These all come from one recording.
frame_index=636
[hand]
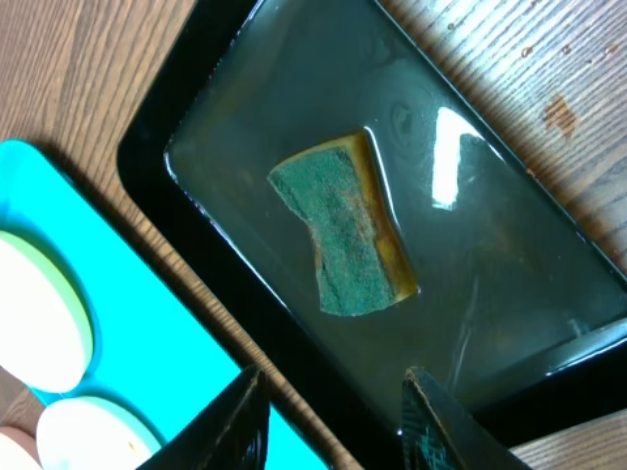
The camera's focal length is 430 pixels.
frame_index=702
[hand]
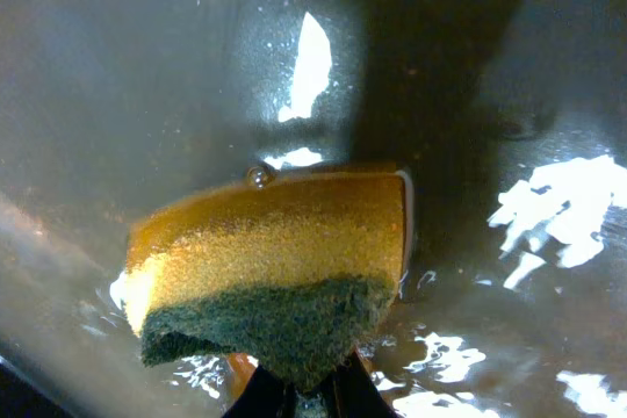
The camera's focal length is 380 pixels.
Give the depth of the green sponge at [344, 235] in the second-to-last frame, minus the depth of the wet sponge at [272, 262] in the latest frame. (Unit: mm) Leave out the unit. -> 156
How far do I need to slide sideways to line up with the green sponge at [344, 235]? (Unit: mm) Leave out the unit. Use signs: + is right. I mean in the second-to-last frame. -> 5
